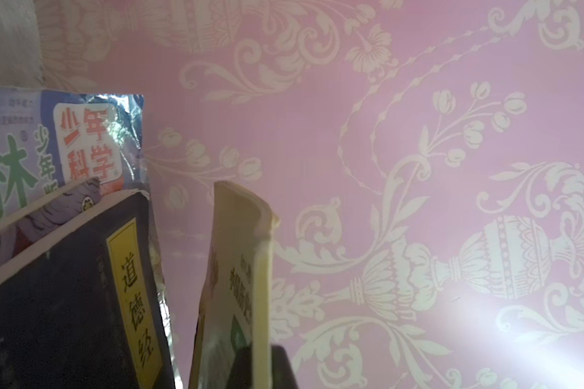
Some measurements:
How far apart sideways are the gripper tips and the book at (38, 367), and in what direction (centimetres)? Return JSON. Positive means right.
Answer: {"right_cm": -7}
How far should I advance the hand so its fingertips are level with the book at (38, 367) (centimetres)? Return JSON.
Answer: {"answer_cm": 1}
